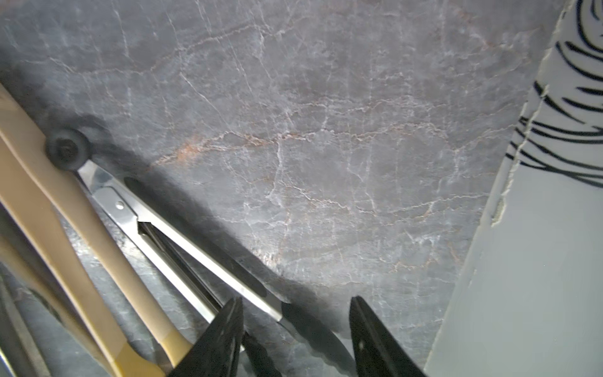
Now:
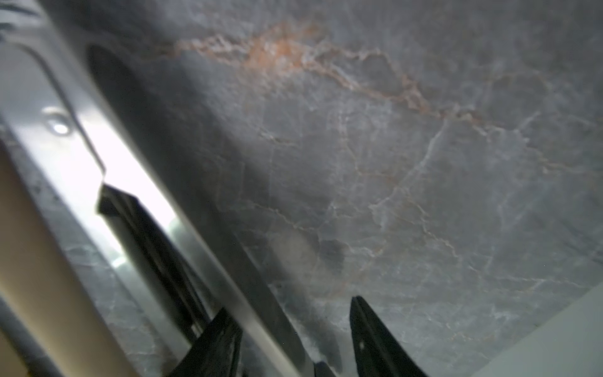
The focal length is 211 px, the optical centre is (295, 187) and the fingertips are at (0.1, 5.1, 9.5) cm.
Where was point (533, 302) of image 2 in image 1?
[442, 221]
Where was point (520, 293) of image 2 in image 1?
[422, 218]
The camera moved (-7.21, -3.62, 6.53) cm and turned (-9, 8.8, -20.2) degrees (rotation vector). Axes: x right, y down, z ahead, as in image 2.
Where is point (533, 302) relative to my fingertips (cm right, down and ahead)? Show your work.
Same point in image 1: (442, 221)
Lens distortion: small
Corrected for the turn = (442, 221) rotated by (9, -8.8, 20.2) degrees = (383, 225)
Parallax in x = 383 - 533 = -150 px
Pixels from centre = 383 - 295 = 88 px
Depth = (focal length × move right - pixels from centre × move ahead) / parallax = (211 × (-7.21) - 88 × 6.53) / (-150) = (-1521.31 - 574.64) / (-150) = -2095.95 / (-150) = 14.0 cm
Right of the camera ≈ 15.8 cm
Down from the camera ≈ 7.1 cm
Offset = (right, down, depth) - fingertips = (15.8, 7.1, 14.0) - (0.1, 5.1, 9.5) = (15.7, 2.0, 4.5) cm
Between the fingers? no
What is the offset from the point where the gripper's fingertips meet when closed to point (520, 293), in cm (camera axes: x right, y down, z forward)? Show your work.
Same point in image 1: (422, 218)
Lens distortion: small
Corrected for the turn = (422, 218) rotated by (9, -8.8, 20.2) degrees = (369, 217)
Parallax in x = 369 - 520 = -151 px
Pixels from centre = 369 - 295 = 74 px
Depth = (focal length × move right - pixels from centre × move ahead) / parallax = (211 × (-7.21) - 74 × 6.53) / (-151) = (-1521.31 - 483.22) / (-151) = -2004.53 / (-151) = 13.3 cm
Right of the camera ≈ 14.2 cm
Down from the camera ≈ 6.2 cm
Offset = (right, down, depth) - fingertips = (14.2, 6.2, 13.3) - (0.1, 5.1, 9.5) = (14.1, 1.1, 3.8) cm
Between the fingers? no
